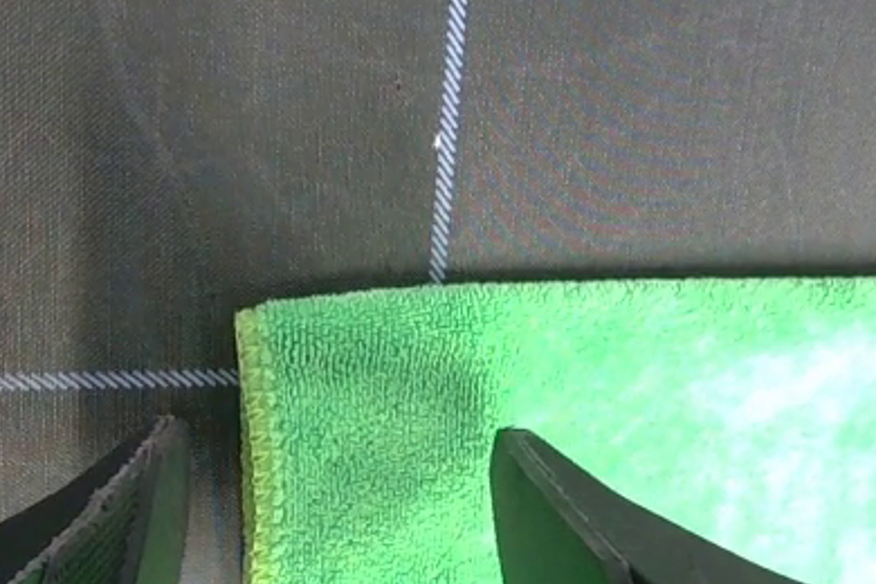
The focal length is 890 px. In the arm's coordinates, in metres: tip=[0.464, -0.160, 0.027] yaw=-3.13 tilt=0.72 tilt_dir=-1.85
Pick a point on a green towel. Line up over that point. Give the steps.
Green towel: pixel (868, 434)
Spot straight below the gripper: (331, 435)
Gap right in the picture ≈ 0.116 m
Gap up in the picture ≈ -0.009 m
Picture right, in the arm's axes = (cos(yaw), sin(yaw)) = (cos(-3.13), sin(-3.13)) = (-1.000, -0.012)
Picture up, in the arm's axes = (-sin(yaw), cos(yaw)) = (0.012, -1.000)
Move = gap right × picture right + gap up × picture up = 0.116 × (-1.000, -0.012) + (-0.009) × (0.012, -1.000) = (-0.116, 0.008) m
Goal = tip + move = (0.464, -0.160) + (-0.116, 0.008) = (0.348, -0.152) m
Distance to move = √((-0.116)² + 0.008²) = 0.116 m
Lined up before moving (within 0.02 m)? 0.116 ≥ 0.02, so no
